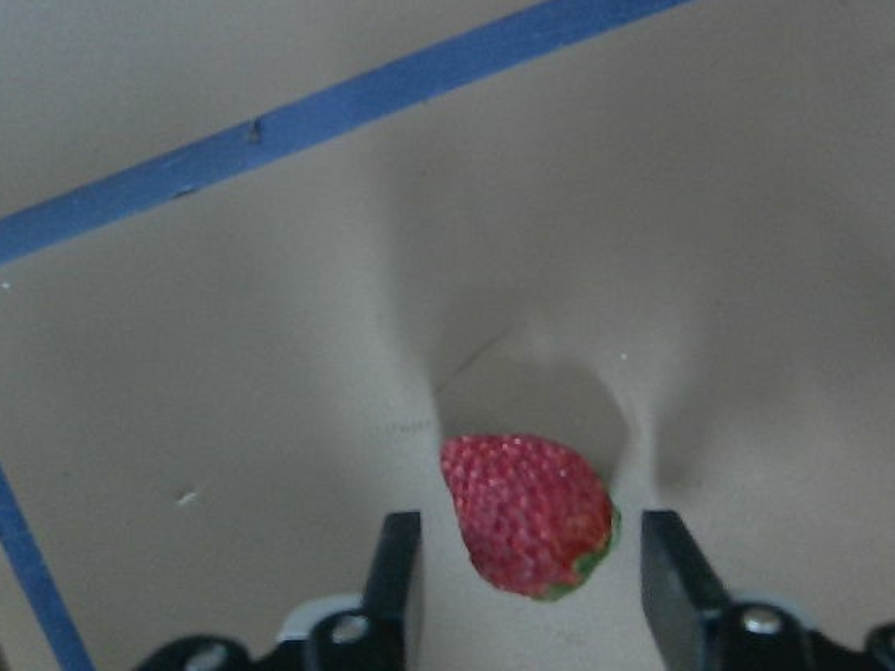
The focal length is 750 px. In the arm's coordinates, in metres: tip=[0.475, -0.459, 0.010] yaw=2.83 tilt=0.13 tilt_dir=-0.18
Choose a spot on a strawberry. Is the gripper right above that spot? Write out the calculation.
Strawberry: at (539, 517)
Where the gripper would land: (531, 555)
Offset right in the image ≈ 0.002 m
Offset up in the image ≈ 0.012 m
Image right, in the arm's axes = (cos(yaw), sin(yaw)) = (cos(2.83), sin(2.83)) = (-0.952, 0.307)
Image up, in the arm's axes = (-sin(yaw), cos(yaw)) = (-0.307, -0.952)
Move = offset right · image right + offset up · image up = 0.002 · (-0.952, 0.307) + 0.012 · (-0.307, -0.952) = (-0.006, -0.011) m
New position = tip + move = (0.475, -0.459) + (-0.006, -0.011) = (0.469, -0.470) m
Length of the move = √((-0.006)² + (-0.011)²) = 0.013 m
Lined up (within 0.02 m)? 0.013 < 0.02, so yes
